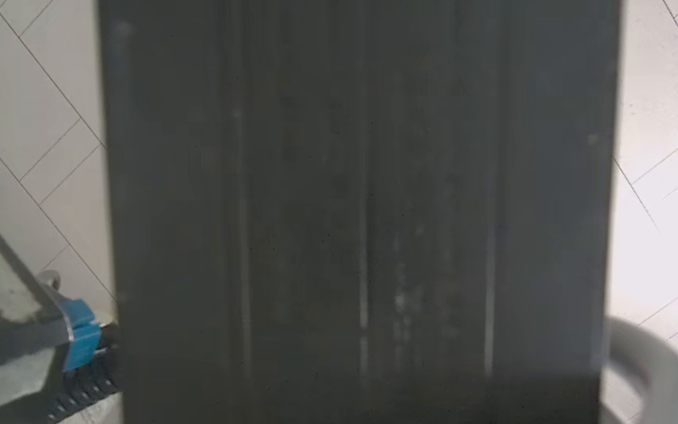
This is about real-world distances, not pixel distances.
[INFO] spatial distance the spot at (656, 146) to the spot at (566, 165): 0.74 metres
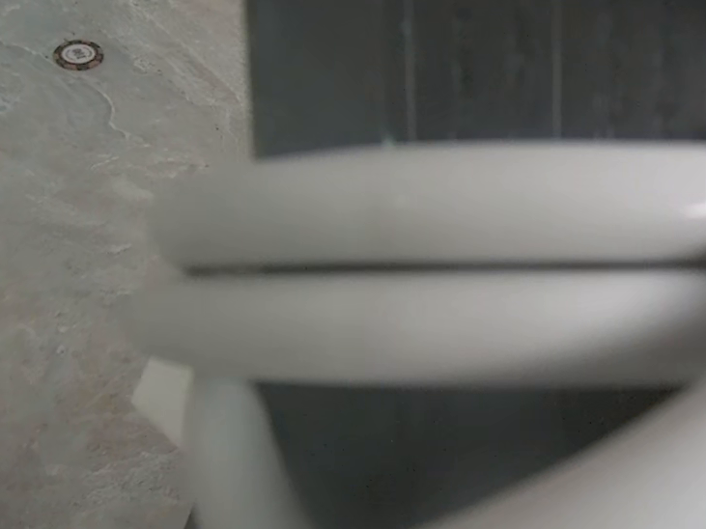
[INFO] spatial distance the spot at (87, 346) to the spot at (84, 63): 0.30 metres
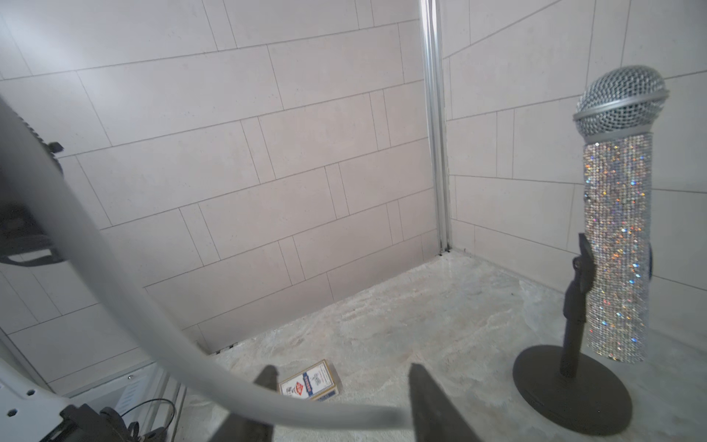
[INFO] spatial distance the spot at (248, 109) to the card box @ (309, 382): 0.51 metres
